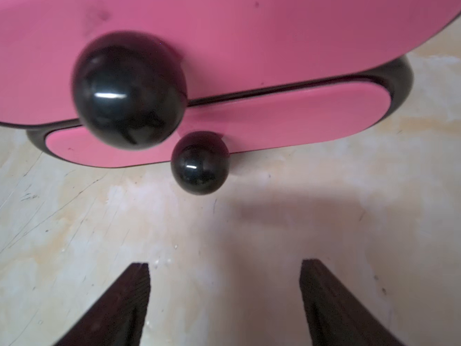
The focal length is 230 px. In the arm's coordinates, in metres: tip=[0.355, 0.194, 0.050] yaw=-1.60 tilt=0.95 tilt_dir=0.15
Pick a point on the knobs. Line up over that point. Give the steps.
Knobs: at (129, 91)
Going straight down, the gripper lands at: (239, 279)
Error right in the image ≈ -0.010 m
Error up in the image ≈ 0.042 m
Image right, in the arm's axes = (cos(yaw), sin(yaw)) = (cos(-1.60), sin(-1.60)) = (-0.029, -1.000)
Image up, in the arm's axes = (-sin(yaw), cos(yaw)) = (1.000, -0.029)
Move = error right * image right + error up * image up = -0.010 * (-0.029, -1.000) + 0.042 * (1.000, -0.029) = (0.042, 0.009) m
New position = tip + move = (0.355, 0.194) + (0.042, 0.009) = (0.397, 0.203) m
Distance to move = sqrt(0.042^2 + 0.009^2) = 0.043 m
Lined up to begin with (within 0.02 m)? 0.043 >= 0.02, so no
